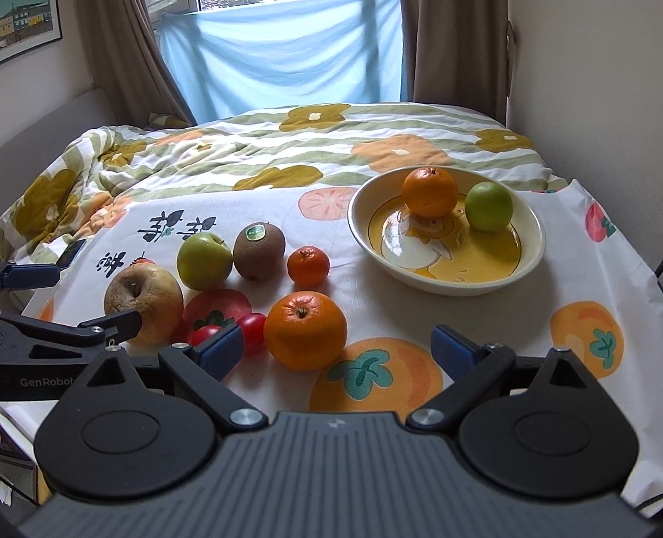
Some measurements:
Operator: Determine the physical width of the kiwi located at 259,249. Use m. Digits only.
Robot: 0.05
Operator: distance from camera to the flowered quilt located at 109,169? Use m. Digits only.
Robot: 0.93
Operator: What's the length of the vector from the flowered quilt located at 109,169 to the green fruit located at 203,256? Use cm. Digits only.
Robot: 107
